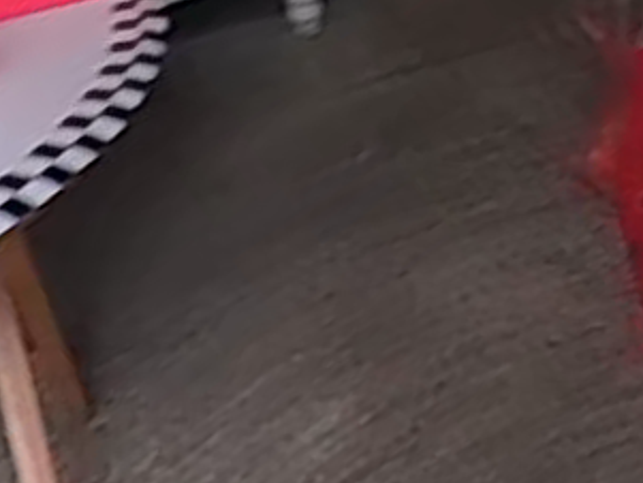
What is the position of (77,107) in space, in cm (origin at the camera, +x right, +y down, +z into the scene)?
(-15.5, -8.8, 93.8)

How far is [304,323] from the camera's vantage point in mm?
1669

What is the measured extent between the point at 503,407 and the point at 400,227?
1.273 ft

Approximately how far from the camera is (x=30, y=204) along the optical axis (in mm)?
855

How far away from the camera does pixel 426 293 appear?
1.694 m

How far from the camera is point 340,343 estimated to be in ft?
5.357

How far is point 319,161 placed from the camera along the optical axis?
80.21 inches

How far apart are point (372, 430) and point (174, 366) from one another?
0.254 meters

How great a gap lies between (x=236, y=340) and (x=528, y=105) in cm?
59.0

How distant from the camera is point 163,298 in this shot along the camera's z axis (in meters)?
1.741

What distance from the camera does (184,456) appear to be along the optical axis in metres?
1.494

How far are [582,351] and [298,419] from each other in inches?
12.89

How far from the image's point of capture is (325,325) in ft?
5.455

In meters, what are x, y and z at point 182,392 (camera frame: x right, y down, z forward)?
(-0.147, 0.163, 1.577)

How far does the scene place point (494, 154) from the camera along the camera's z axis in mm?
1941

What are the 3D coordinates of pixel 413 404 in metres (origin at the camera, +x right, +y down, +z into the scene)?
(0.101, 0.178, 1.522)
